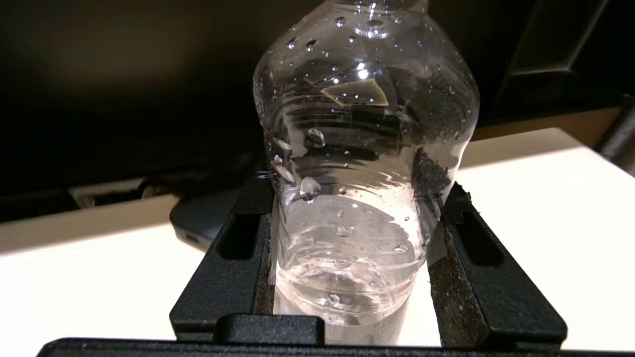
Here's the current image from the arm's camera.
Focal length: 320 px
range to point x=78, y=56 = 0.301 m
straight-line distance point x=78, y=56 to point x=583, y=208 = 0.503 m
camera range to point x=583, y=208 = 0.300 m
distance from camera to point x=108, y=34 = 0.305 m
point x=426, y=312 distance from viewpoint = 0.217 m
